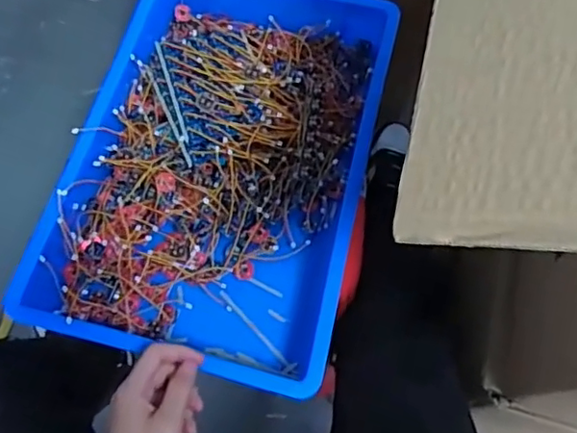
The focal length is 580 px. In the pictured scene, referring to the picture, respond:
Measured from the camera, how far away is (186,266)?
0.60 m

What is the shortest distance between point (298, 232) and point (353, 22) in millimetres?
268

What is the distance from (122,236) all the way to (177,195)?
0.07 meters

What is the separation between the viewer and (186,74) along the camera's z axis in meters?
0.61

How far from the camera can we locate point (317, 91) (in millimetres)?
628

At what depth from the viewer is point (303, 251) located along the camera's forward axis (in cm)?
61.6

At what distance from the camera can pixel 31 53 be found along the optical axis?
1.30m

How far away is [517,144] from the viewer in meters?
0.25

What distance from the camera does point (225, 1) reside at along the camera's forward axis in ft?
2.31

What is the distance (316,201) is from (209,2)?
28.9 cm

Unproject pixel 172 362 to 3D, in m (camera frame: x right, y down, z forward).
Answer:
(-0.098, 0.121, 0.495)

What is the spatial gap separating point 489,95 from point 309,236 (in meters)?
0.37

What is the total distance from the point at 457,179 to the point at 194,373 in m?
0.32

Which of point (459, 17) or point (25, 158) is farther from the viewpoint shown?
point (25, 158)

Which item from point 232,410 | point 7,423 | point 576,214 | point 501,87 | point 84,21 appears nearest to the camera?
point 576,214

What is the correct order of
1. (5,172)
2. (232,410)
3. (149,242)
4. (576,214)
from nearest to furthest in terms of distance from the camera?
(576,214), (149,242), (232,410), (5,172)

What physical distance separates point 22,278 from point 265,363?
24.5 centimetres

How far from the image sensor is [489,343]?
611 mm

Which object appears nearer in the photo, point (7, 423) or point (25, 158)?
point (7, 423)

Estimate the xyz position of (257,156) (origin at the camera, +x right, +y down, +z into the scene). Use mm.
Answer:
(-34, -65, 617)

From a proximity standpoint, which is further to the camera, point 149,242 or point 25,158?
point 25,158

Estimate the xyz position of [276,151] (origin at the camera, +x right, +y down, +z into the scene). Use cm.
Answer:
(-1.3, -7.0, 62.1)

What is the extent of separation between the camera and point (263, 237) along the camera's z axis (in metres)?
0.61
